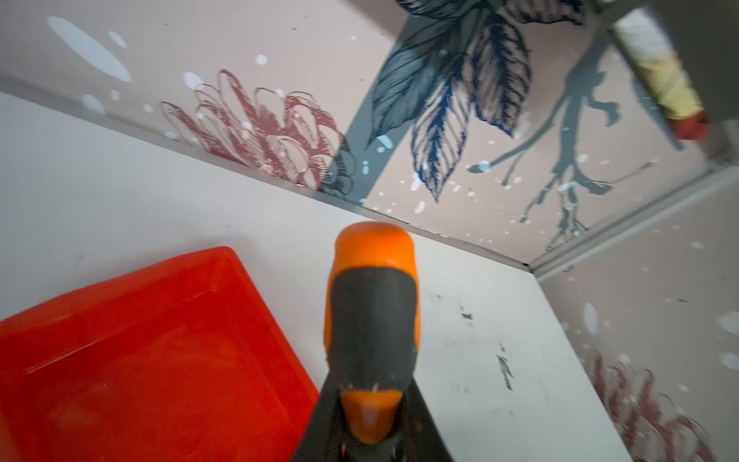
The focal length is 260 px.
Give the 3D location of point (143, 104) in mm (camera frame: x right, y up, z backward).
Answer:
(-269, 135, -310)

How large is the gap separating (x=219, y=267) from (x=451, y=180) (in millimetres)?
395

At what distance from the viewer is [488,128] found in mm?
409

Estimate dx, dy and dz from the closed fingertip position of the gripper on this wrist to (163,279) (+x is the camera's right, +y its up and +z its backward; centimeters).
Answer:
(-14.5, 1.5, -9.1)

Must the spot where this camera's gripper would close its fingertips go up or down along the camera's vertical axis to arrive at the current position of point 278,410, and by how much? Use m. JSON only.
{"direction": "down", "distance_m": 0.096}

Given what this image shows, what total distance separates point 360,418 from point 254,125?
367 millimetres

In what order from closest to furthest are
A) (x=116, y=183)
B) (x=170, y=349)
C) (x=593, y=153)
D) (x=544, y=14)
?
1. (x=170, y=349)
2. (x=116, y=183)
3. (x=544, y=14)
4. (x=593, y=153)

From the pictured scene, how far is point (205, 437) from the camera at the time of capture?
0.189 meters

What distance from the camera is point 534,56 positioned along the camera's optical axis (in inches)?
13.33

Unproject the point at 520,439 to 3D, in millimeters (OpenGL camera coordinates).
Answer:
(207, -271, -351)

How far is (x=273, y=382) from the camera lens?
220mm

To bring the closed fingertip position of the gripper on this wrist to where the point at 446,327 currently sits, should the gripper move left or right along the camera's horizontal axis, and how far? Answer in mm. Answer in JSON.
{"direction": "right", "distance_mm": 121}

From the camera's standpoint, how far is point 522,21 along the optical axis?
1.012 ft

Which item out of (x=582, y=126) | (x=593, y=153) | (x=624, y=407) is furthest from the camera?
(x=624, y=407)

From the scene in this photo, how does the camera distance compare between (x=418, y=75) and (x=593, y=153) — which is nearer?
(x=418, y=75)

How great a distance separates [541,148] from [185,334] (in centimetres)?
55.2

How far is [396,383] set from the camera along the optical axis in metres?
0.061

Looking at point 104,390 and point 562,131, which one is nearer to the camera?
point 104,390

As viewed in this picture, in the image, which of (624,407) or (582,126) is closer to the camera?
(582,126)

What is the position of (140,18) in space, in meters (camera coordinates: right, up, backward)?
(-0.226, 0.192, -0.257)

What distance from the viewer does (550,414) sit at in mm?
412

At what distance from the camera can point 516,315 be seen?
524mm

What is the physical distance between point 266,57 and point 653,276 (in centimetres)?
80.6

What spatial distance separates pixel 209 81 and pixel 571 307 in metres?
0.857

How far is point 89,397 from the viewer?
0.556 feet

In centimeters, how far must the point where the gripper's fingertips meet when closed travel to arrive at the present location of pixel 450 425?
28.9

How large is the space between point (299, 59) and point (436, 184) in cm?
29.3
